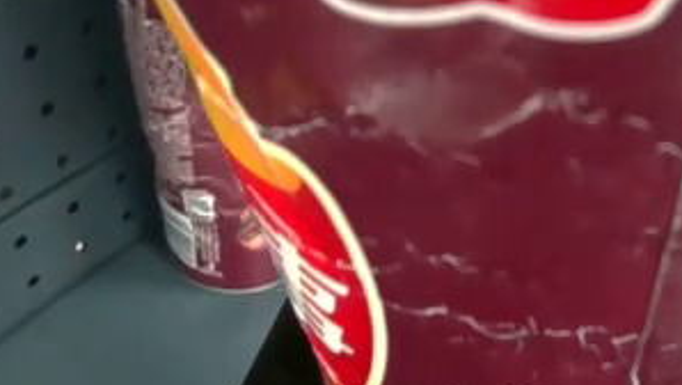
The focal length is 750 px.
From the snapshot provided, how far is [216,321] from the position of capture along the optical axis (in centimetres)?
34.8

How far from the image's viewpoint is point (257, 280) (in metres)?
0.355

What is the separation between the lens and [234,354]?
1.098 ft

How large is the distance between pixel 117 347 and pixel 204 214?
6.8cm

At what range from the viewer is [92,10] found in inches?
11.99

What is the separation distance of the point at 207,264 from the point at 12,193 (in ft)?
0.270

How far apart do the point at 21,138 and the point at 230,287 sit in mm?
107

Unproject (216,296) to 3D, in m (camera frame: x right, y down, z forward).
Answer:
(-0.055, 0.047, 0.358)

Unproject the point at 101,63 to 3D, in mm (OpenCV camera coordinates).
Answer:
(-93, -52, 320)

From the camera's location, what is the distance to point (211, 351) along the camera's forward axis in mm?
336

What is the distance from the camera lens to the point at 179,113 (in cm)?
29.3

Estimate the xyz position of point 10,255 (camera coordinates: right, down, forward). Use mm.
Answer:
(-129, 25, 323)

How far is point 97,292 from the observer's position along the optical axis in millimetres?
356

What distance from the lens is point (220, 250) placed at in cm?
34.2

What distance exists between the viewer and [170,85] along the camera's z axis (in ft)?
0.939
